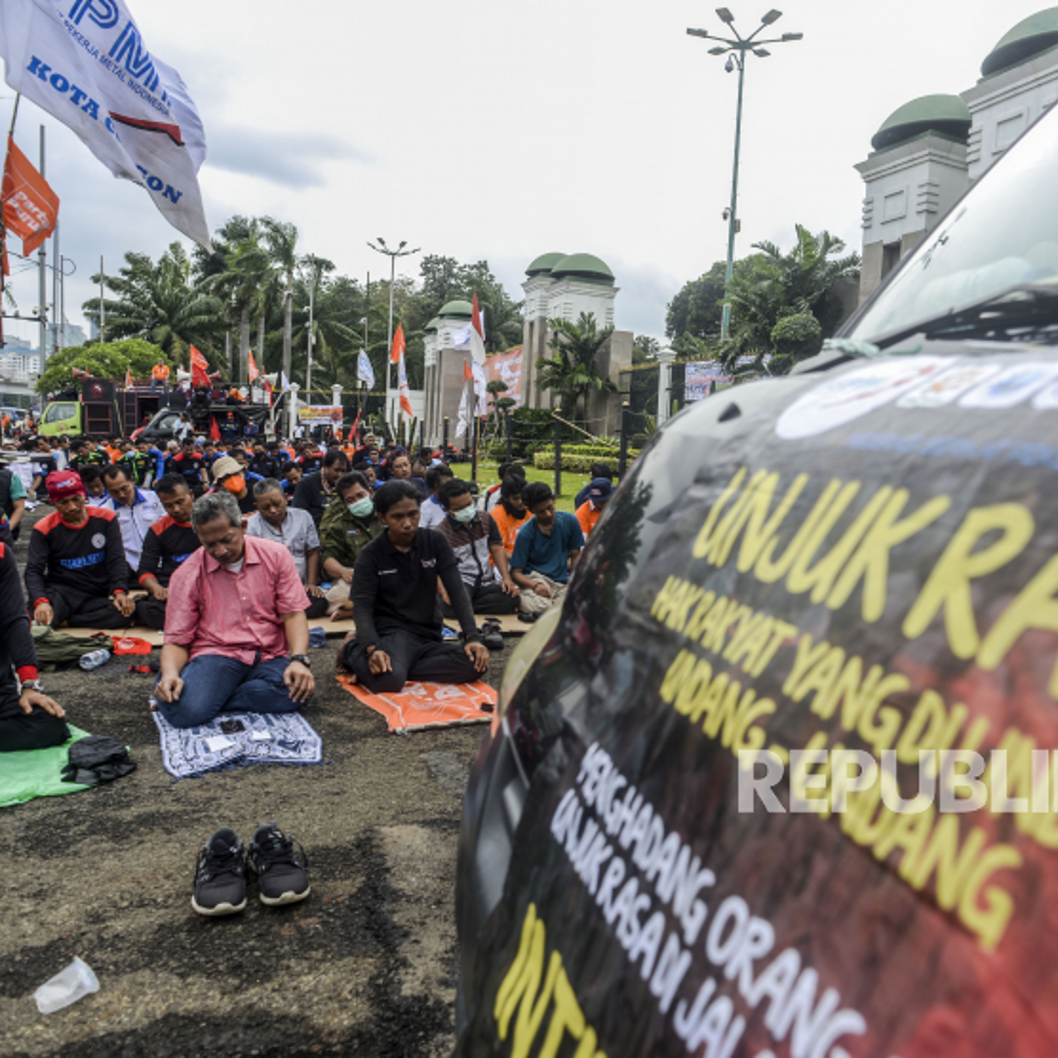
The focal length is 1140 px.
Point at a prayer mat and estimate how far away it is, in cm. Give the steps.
Location: (236, 743)
Endpoints: (160, 748), (318, 739)
Size in the image = sqrt((318 - 160)^2 + (748 - 739)^2) = 158 px
Physical size: about 68.0 cm
Distance = focal length * physical size / size in the image = 1140 * 68.0 / 158 = 490.6 cm
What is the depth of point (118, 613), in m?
6.700
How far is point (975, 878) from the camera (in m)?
2.172
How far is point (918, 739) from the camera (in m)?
2.229
